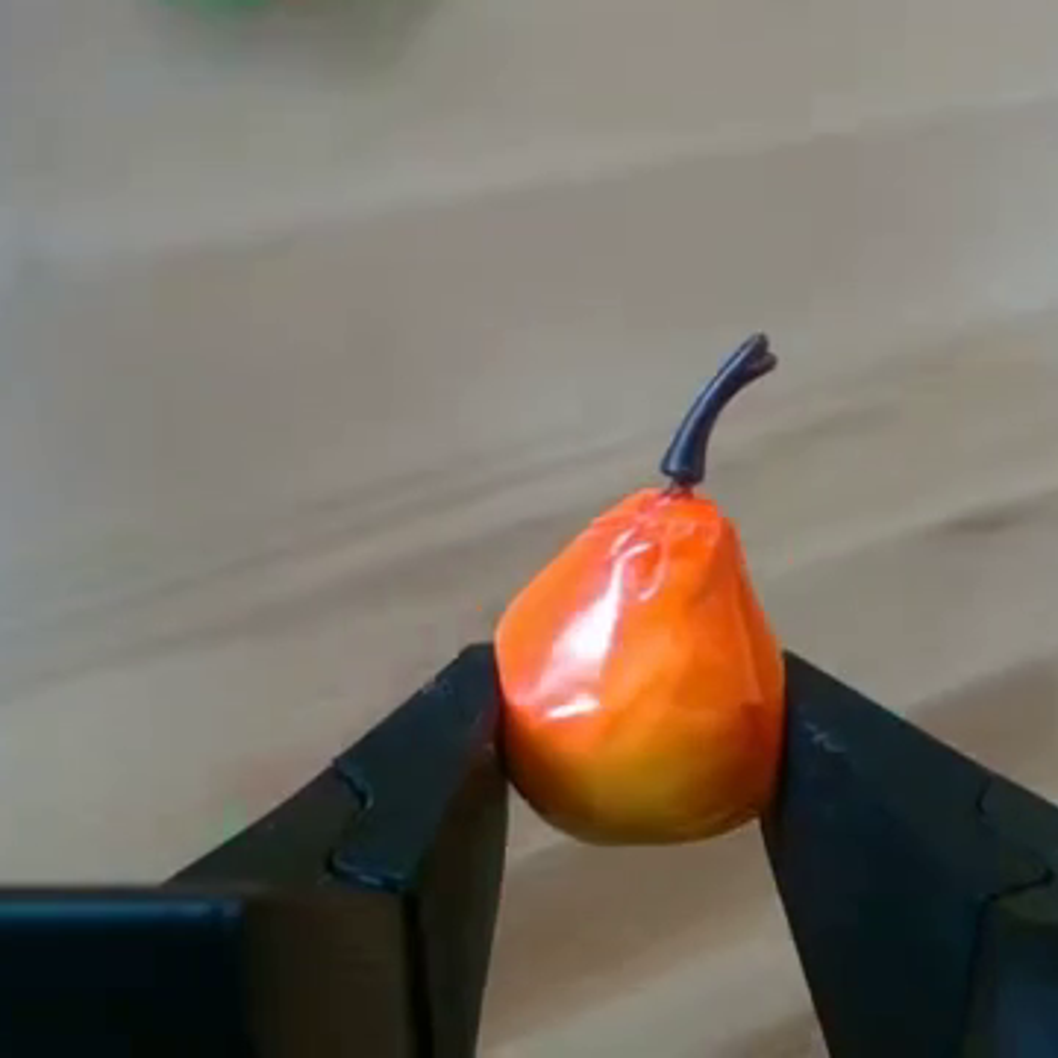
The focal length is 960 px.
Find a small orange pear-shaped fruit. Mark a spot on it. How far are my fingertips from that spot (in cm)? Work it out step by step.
Where the fingertips would meet: pixel (623, 703), depth ≈ 11.0 cm
Small orange pear-shaped fruit: pixel (645, 683), depth ≈ 8.3 cm
Ahead = object depth − fingertip depth = 8.3 − 11.0 = -2.7 cm
Right of the fingertips ≈ -0.1 cm
Down from the fingertips ≈ -0.6 cm
Straight-line distance = √(ahead² + right² + down²) = √((-2.7)² + (-0.1)² + (-0.6)²) = 2.8 cm
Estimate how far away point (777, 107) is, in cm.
19.0
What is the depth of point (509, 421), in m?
0.184
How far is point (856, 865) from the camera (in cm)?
7.5
